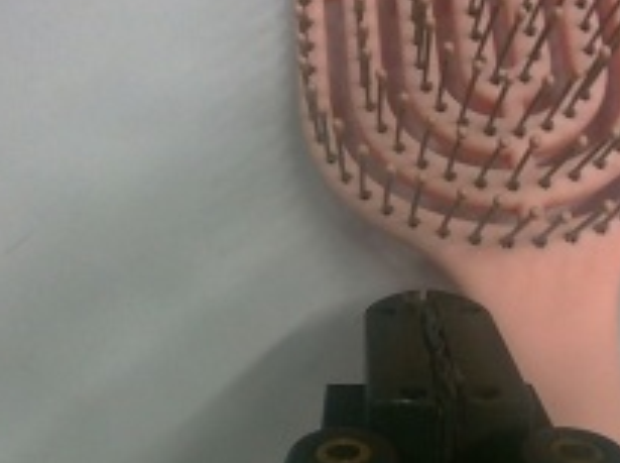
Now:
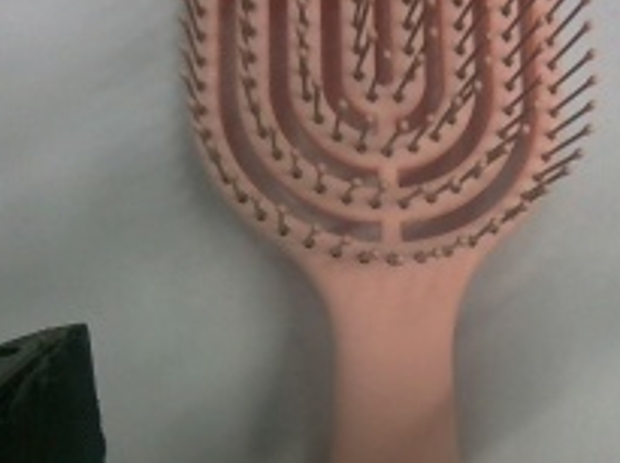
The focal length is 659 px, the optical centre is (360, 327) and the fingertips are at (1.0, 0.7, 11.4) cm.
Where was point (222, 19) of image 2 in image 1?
[330, 28]
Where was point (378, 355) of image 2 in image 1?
[538, 344]
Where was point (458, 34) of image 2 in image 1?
[581, 11]
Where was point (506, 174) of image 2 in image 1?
out of view
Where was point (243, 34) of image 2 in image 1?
[354, 38]
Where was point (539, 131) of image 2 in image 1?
out of view
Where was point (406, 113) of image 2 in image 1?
[535, 93]
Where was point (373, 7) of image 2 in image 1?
out of view
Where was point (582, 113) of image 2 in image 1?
out of view
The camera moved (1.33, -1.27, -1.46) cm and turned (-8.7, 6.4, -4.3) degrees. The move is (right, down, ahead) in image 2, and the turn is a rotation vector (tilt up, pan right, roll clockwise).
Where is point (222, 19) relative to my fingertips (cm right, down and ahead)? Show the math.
In image 1: (330, 28)
Lens distortion: small
Corrected for the turn = (330, 28) rotated by (8.7, -6.4, 4.3) degrees = (278, -111)
Parallax in y = -111 - 19 = -130 px
Pixels from centre = -111 - 327 = -438 px
Depth = (focal length · move down - pixels from centre · move ahead) / parallax = (659 · (-1.27) - (-438) · (-1.46)) / (-130) = (-836.93 - 639.48) / (-130) = -1476.41 / (-130) = 11.4 cm
Right of the camera = (x - centre x) · depth / focal length = (222 - 360) · 11.4 / 659 = -2.4 cm
Down from the camera = (y - centre y) · depth / focal length = (19 - 327) · 11.4 / 659 = -5.3 cm
From the fingertips = (right, down, depth) - fingertips = (-2.4, -5.3, 11.4) - (1.0, 0.7, 11.4) = (-3.4, -6.0, 0.0) cm
Between the fingers? no
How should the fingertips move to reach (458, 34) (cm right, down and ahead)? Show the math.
In image 1: (581, 11)
Lens distortion: small
Corrected for the turn = (581, 11) rotated by (8.7, -6.4, 4.3) degrees = (545, -93)
Parallax in y = -93 - 34 = -127 px
Pixels from centre = -93 - 327 = -420 px
Depth = (focal length · move down - pixels from centre · move ahead) / parallax = (659 · (-1.27) - (-420) · (-1.46)) / (-127) = (-836.93 - 613.2) / (-127) = -1450.13 / (-127) = 11.4 cm
Right of the camera = (x - centre x) · depth / focal length = (458 - 360) · 11.4 / 659 = 1.7 cm
Down from the camera = (y - centre y) · depth / focal length = (34 - 327) · 11.4 / 659 = -5.1 cm
From the fingertips = (right, down, depth) - fingertips = (1.7, -5.1, 11.4) - (1.0, 0.7, 11.4) = (0.7, -5.8, 0.0) cm
Between the fingers? no
